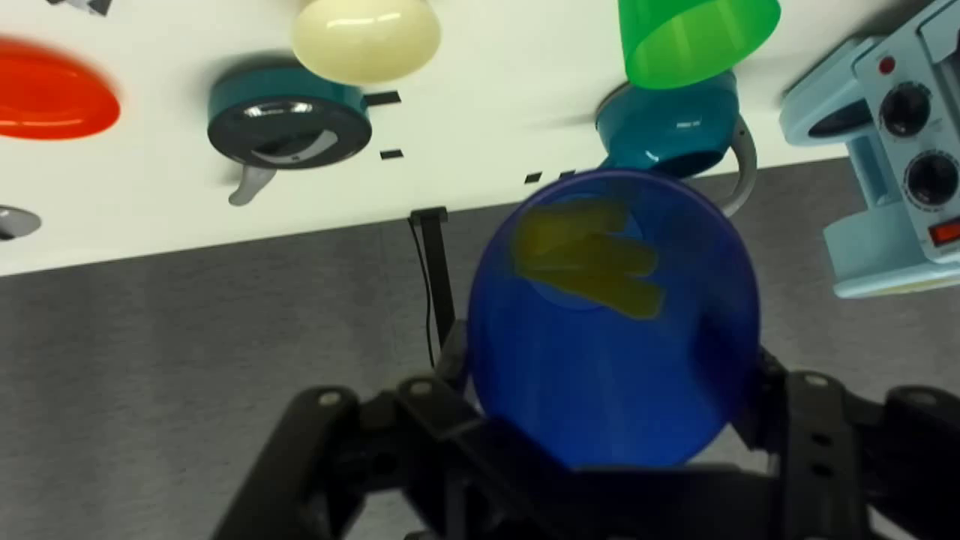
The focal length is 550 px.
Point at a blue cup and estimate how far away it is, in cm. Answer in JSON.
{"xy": [615, 376], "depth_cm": 16.0}
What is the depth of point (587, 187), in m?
0.152
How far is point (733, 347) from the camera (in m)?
0.140
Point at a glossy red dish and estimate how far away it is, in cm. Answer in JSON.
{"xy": [58, 100], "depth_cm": 34.8}
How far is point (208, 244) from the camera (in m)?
0.673
